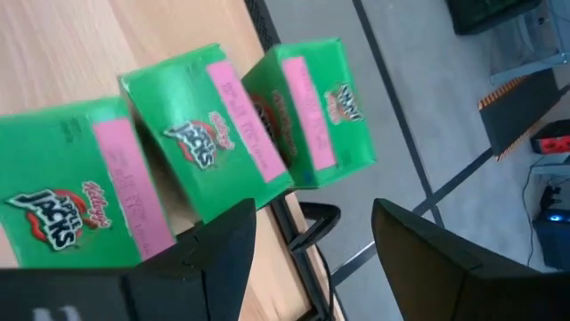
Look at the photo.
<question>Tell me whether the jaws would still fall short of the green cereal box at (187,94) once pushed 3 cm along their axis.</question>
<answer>nope</answer>
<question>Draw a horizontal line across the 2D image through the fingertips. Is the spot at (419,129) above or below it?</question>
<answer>In the 2D image, the spot at (419,129) is above the fingertips.</answer>
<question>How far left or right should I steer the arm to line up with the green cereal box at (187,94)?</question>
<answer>I need to move sideways to line up with the green cereal box at (187,94), and the move is 1.9 in to the left.</answer>
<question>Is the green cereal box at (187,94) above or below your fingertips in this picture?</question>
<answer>In the picture, the green cereal box at (187,94) is above the fingertips.</answer>
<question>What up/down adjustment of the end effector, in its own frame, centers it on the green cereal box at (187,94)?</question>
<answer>In the gripper's frame, the vertical correction needed to align with the green cereal box at (187,94) is 1.6 in up.</answer>
